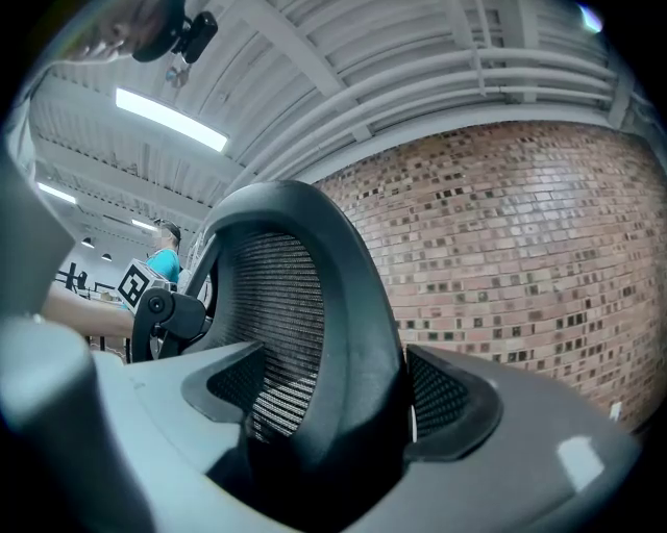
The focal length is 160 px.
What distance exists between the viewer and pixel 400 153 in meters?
1.03

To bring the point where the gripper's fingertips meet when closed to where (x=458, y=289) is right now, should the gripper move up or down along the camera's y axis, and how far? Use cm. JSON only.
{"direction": "down", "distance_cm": 7.0}

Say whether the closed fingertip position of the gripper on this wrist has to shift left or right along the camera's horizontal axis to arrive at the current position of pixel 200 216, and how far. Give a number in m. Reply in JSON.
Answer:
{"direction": "left", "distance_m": 2.662}

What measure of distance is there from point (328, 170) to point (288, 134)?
513mm

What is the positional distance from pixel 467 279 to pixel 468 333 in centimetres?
26.1

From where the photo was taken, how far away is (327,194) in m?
1.36

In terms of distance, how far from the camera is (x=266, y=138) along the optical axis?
4.911ft

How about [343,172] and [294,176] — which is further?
[294,176]

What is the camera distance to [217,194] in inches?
92.46

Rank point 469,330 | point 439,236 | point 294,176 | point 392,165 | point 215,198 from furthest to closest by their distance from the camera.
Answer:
point 215,198, point 294,176, point 392,165, point 439,236, point 469,330

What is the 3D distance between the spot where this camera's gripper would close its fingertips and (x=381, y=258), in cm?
87.4

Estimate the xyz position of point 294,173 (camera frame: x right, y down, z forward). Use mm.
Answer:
(-513, -1181, 1827)

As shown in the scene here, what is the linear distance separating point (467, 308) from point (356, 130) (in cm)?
163.5

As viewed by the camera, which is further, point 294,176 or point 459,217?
point 294,176

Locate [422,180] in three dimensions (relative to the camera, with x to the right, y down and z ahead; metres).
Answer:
(0.579, -0.555, 0.882)

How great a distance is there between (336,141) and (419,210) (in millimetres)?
1205

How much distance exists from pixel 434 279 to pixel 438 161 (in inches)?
31.84

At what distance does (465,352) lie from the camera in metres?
0.56

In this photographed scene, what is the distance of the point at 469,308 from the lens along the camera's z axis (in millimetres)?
598

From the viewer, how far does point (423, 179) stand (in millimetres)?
881

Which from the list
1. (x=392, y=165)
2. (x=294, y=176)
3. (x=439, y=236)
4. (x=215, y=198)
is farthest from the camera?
(x=215, y=198)

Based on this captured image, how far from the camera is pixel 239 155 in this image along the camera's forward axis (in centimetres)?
167.6

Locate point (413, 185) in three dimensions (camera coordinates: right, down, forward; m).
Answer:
(0.521, -0.524, 0.912)

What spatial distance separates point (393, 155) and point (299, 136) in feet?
3.75

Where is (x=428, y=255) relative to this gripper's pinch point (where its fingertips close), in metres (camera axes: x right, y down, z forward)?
(0.516, -0.103, 0.666)

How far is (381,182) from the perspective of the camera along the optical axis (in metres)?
1.06

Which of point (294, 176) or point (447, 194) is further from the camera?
point (294, 176)
